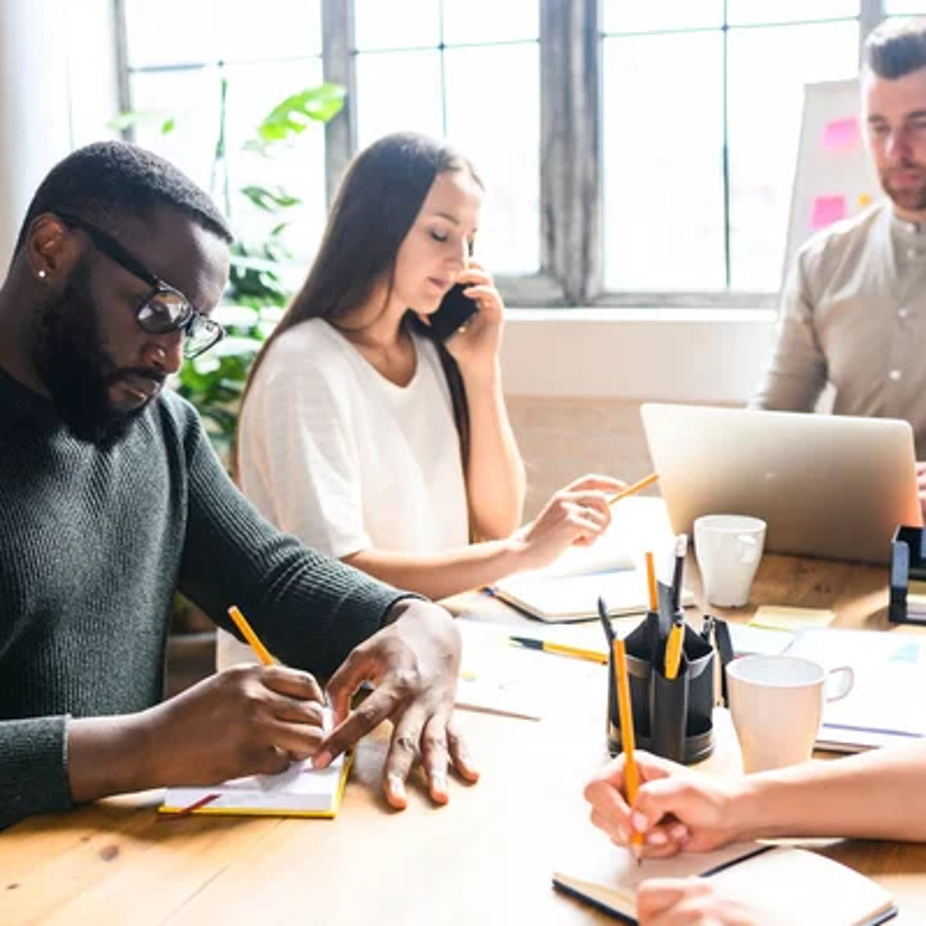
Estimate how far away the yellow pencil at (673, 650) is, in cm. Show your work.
Edges: (676, 622), (671, 679)
Actual span parallel to the image plane ≈ 4.9 cm
Span in pixels = √((676 − 671)² + (679 − 622)²) = 57 px
Focal length ≈ 1320 px
Depth = focal length × actual span / span in pixels = 1320 × 4.9 / 57 = 113.5 cm
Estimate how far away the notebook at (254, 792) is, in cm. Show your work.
Edges: (158, 811), (349, 775)
Actual span parallel to the image plane ≈ 16.1 cm
Span in pixels = √((349 − 158)² + (811 − 775)²) = 194 px
Depth = focal length × actual span / span in pixels = 1320 × 16.1 / 194 = 109.5 cm
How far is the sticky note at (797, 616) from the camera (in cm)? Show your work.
Edges: (754, 615), (832, 622)
Actual span parallel to the image plane ≈ 9.5 cm
Span in pixels = √((832 − 754)² + (622 − 615)²) = 78 px
Depth = focal length × actual span / span in pixels = 1320 × 9.5 / 78 = 160.8 cm
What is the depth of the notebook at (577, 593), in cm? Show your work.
Edges: (487, 592), (644, 585)
Actual span parallel to the image plane ≈ 20.3 cm
Span in pixels = √((644 − 487)² + (592 − 585)²) = 157 px
Depth = focal length × actual span / span in pixels = 1320 × 20.3 / 157 = 170.7 cm
